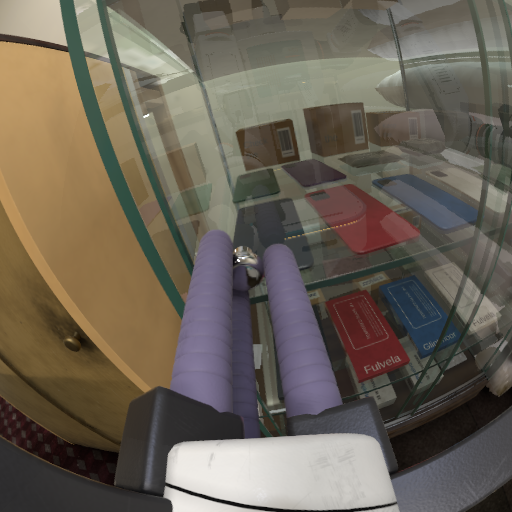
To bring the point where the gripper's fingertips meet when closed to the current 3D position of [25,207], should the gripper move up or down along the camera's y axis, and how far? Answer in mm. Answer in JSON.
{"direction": "up", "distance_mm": 42}

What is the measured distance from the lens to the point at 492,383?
37.5 centimetres

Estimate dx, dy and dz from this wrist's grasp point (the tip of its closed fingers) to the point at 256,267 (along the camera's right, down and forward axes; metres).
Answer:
(0.008, 0.004, -0.017)

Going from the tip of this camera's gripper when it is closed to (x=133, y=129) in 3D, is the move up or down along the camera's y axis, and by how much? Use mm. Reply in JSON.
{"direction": "up", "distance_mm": 64}

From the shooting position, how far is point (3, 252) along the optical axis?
161 mm

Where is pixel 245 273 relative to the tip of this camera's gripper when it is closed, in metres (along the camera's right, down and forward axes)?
(0.002, 0.007, -0.016)

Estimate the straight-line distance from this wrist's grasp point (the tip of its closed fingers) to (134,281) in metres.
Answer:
0.225

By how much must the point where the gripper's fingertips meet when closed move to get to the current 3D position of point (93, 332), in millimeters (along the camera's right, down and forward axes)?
(-155, 75, 65)

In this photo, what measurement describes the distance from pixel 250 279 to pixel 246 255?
0.013m

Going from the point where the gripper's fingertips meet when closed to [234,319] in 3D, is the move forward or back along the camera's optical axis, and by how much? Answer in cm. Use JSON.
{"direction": "back", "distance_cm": 2.5}

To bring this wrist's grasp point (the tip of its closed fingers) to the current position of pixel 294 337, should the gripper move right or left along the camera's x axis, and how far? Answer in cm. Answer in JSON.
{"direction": "right", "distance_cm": 2.0}

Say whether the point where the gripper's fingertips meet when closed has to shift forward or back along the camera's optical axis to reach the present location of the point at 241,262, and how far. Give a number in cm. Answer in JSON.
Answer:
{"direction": "back", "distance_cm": 1.9}

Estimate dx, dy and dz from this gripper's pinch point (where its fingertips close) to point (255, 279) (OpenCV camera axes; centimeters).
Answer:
(0.7, 1.0, -1.3)

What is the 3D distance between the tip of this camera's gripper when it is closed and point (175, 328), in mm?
303

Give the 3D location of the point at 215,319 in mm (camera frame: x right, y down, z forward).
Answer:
(-12, 19, 73)

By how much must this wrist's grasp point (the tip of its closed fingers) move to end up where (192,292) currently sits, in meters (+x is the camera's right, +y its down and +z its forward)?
(-0.015, 0.011, -0.056)

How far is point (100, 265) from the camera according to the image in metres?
0.238

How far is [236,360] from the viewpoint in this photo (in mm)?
95
